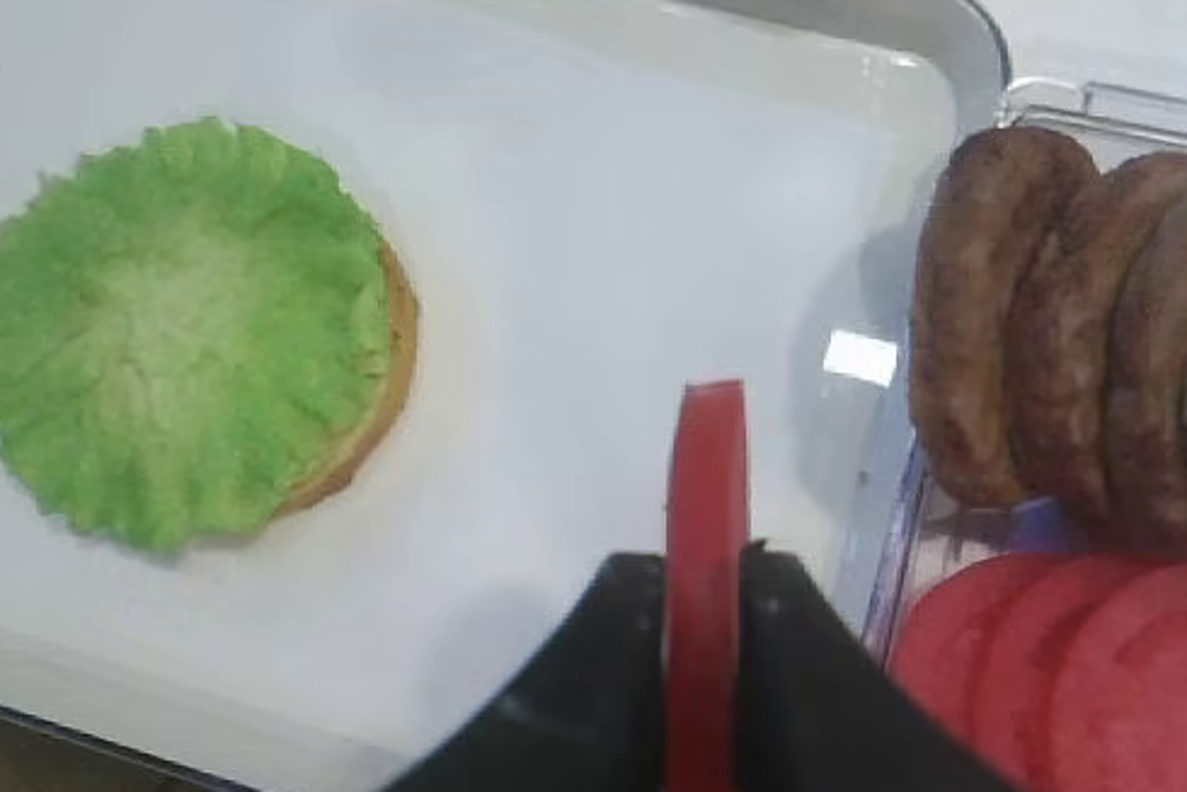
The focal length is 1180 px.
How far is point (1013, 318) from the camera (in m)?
0.262
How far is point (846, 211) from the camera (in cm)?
33.3
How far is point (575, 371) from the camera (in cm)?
33.2
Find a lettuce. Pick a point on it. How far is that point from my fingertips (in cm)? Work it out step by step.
Where the fingertips would meet: at (702, 641), depth ~ 12.2 cm
Lettuce: at (175, 316), depth ~ 32.3 cm
Forward = object depth - fingertip depth = 32.3 - 12.2 = 20.1 cm
Right of the fingertips ~ -14.4 cm
Down from the fingertips ~ -4.8 cm
Distance = sqrt(forward**2 + right**2 + down**2) = sqrt(20.1**2 + (-14.4)**2 + (-4.8)**2) = 25.2 cm
